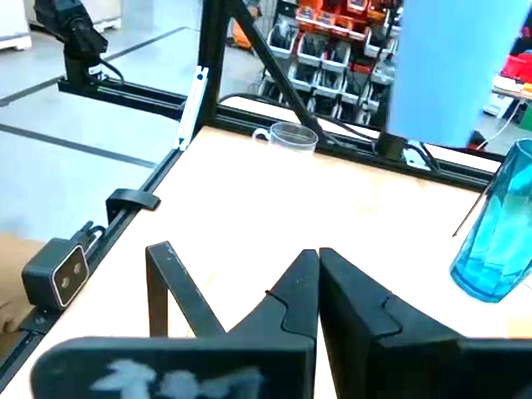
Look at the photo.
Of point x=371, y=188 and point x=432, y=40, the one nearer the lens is point x=432, y=40.
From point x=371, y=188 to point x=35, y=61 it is 3.267 metres.
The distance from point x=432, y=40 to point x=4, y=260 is 0.647 metres.
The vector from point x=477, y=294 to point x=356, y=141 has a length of 0.409 metres.
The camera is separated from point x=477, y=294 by 0.371 metres.
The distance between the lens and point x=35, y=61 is 2.938 metres.
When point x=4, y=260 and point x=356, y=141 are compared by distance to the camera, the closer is point x=4, y=260.
